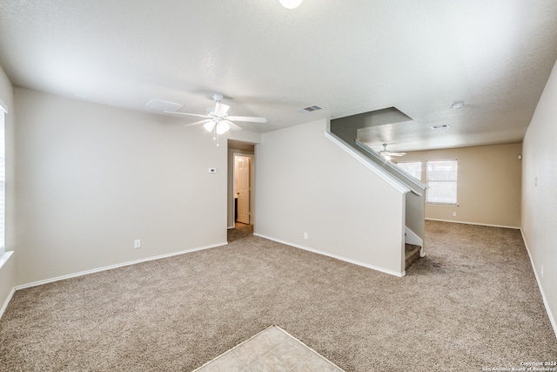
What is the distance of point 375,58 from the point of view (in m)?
2.21

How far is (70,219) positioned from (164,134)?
74.0 inches

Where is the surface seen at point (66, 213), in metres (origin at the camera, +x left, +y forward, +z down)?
(2.99, 3.32, 0.38)

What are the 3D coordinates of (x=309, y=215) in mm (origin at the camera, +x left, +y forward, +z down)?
(-620, 4715, 594)

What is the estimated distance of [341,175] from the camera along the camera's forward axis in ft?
13.8

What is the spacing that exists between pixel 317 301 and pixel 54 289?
330 centimetres

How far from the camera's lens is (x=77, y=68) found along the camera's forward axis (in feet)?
8.04

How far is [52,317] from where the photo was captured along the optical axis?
2.39 m

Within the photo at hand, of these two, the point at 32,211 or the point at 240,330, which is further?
the point at 32,211

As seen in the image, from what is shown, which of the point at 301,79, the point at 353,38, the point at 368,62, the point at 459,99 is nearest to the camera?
the point at 353,38

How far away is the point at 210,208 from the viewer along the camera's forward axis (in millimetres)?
4820

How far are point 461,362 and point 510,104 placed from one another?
3.57 m

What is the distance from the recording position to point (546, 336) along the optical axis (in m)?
2.10

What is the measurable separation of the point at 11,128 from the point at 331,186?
4518mm

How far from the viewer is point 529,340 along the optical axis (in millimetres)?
2068

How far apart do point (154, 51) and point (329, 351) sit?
9.85ft

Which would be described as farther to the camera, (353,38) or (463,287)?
(463,287)

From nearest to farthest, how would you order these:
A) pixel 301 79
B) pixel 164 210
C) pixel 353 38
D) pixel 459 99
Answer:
pixel 353 38 < pixel 301 79 < pixel 459 99 < pixel 164 210

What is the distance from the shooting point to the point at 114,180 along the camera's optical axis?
146 inches

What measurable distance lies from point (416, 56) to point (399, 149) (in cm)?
674

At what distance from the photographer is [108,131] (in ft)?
11.9

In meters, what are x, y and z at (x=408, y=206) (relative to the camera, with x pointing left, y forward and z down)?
(-2.54, 4.60, 0.41)

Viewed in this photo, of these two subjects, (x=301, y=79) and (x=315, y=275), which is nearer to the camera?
(x=301, y=79)
